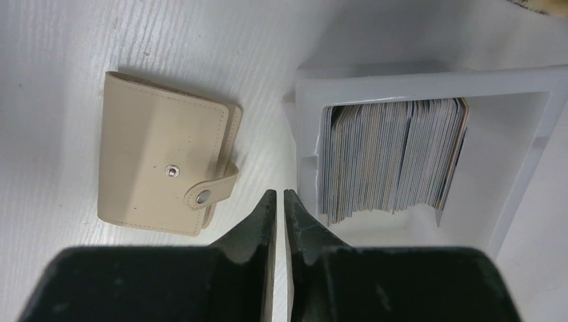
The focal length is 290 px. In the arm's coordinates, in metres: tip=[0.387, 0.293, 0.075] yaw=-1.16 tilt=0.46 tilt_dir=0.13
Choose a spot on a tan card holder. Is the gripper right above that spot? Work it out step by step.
Tan card holder: at (168, 172)
Going straight down, the gripper lands at: (268, 146)
Gap right in the picture ≈ -0.067 m
Gap up in the picture ≈ -0.008 m
Picture right, in the arm's axes = (cos(yaw), sin(yaw)) = (cos(-1.16), sin(-1.16)) = (0.399, -0.917)
Picture up, in the arm's axes = (-sin(yaw), cos(yaw)) = (0.917, 0.399)
Move = gap right × picture right + gap up × picture up = -0.067 × (0.399, -0.917) + (-0.008) × (0.917, 0.399) = (-0.034, 0.058) m
Target = tip + move = (0.387, 0.293) + (-0.034, 0.058) = (0.353, 0.351) m
Distance to move = √((-0.034)² + 0.058²) = 0.067 m
Lined up (within 0.02 m)? 0.067 ≥ 0.02, so no
